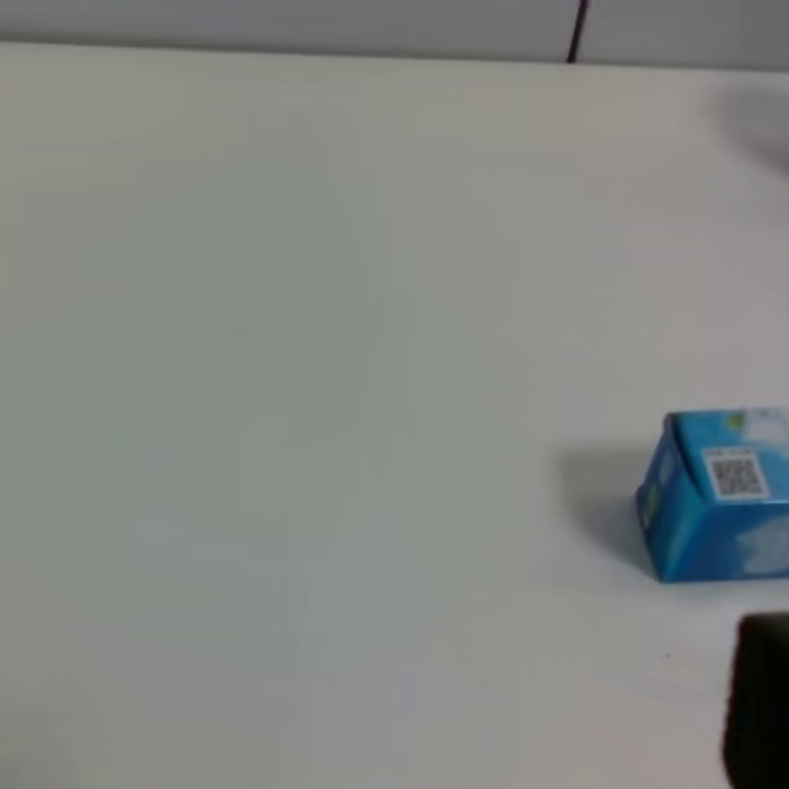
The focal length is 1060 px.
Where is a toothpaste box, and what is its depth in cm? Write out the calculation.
Pixel: (723, 491)
Endpoints: (721, 411), (721, 579)
Size in the image = 579 - 411 = 168 px
Real size ~ 6.3 cm
Depth = focal length * real size / size in the image = 1060 * 6.3 / 168 = 39.8 cm
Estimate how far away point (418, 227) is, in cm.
54.3
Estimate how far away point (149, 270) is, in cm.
52.8
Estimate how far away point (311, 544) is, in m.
0.421
